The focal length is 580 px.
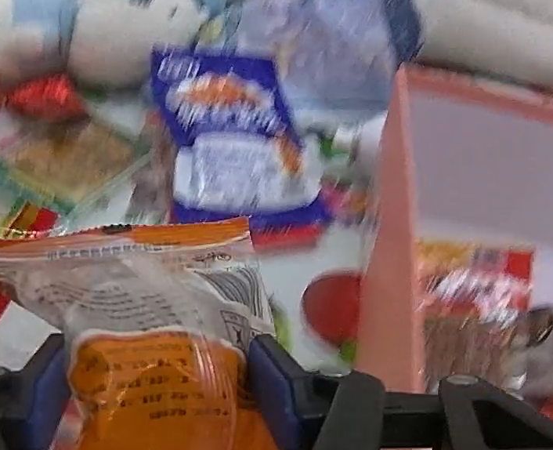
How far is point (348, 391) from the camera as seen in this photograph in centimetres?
9.3

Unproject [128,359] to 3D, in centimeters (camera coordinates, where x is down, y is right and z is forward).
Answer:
(2.9, -3.1, 11.8)

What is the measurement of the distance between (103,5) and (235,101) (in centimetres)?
14.7

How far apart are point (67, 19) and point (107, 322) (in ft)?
1.40

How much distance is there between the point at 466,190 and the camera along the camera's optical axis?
424mm

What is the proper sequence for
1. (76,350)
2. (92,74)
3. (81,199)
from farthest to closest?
(92,74) → (81,199) → (76,350)

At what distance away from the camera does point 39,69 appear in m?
0.48

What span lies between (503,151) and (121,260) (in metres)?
0.34

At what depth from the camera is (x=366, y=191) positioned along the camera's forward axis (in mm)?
458

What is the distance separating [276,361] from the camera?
0.390 feet

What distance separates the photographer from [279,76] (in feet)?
1.68

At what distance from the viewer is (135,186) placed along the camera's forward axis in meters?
0.43

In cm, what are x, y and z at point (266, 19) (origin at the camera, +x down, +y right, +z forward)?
(-18.5, -0.4, 50.4)

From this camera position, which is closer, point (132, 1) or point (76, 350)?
point (76, 350)

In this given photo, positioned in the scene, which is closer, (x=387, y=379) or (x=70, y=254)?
(x=70, y=254)

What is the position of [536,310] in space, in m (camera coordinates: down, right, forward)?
(0.053, 0.166, 0.338)

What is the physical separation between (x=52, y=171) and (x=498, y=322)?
33.1 cm

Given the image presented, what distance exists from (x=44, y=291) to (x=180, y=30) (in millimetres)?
412

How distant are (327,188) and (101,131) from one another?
189mm

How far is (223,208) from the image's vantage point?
1.319 ft

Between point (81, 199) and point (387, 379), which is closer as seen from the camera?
point (387, 379)

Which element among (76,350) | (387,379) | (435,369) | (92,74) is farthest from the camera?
(92,74)

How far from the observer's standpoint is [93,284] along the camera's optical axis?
13.4cm
